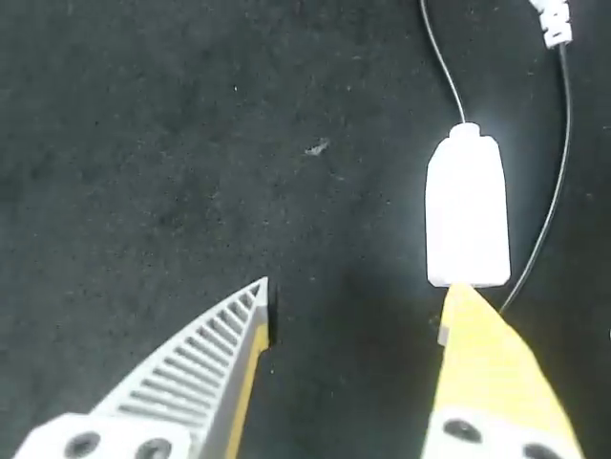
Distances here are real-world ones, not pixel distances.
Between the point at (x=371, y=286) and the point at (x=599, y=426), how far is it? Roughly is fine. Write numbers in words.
Nine centimetres.
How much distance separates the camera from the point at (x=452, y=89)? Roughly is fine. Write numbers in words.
Seventeen centimetres.
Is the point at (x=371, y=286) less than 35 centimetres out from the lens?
Yes.
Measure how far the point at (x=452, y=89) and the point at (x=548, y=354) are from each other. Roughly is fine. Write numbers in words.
Ten centimetres.
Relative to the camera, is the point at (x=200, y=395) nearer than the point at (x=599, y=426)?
Yes.
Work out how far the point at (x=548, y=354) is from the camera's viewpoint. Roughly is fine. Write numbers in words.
Fifteen centimetres.
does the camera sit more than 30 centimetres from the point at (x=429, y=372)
No.
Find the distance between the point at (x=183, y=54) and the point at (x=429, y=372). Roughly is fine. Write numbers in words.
Fifteen centimetres.
